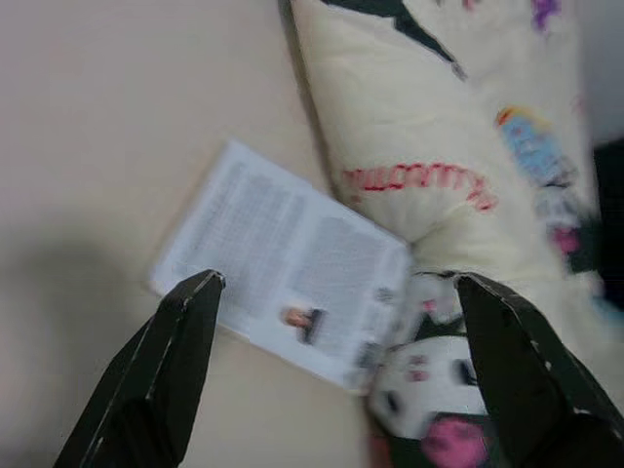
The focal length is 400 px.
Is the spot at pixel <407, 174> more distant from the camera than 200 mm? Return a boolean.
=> True
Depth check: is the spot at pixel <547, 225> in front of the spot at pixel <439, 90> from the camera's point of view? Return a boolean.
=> False
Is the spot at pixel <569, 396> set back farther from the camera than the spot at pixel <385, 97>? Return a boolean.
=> False
